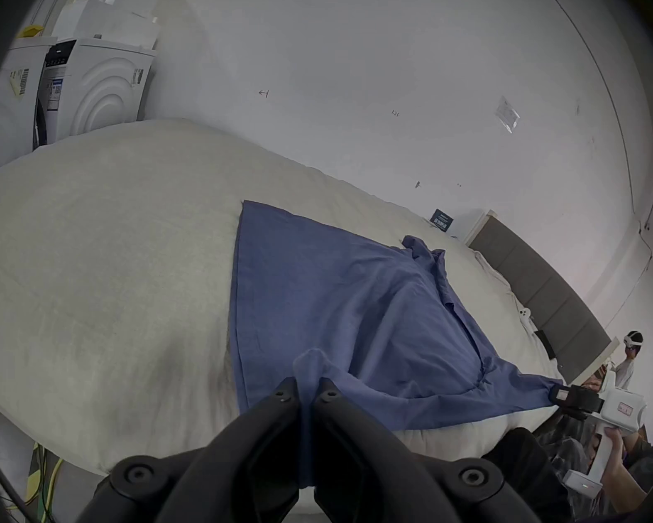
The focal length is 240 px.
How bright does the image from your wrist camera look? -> Rather dim
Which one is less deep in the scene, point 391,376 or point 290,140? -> point 391,376
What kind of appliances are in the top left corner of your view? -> White front-loading laundry machines
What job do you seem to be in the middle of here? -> A piece of blue fabric is being handled, perhaps spread out or folded, on a bed.
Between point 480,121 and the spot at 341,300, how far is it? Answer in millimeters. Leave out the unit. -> 1535
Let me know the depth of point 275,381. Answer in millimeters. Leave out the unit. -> 201
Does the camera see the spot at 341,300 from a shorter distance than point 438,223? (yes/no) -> yes
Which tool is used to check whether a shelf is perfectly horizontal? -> A spirit level
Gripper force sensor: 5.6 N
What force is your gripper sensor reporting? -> 5.6 N
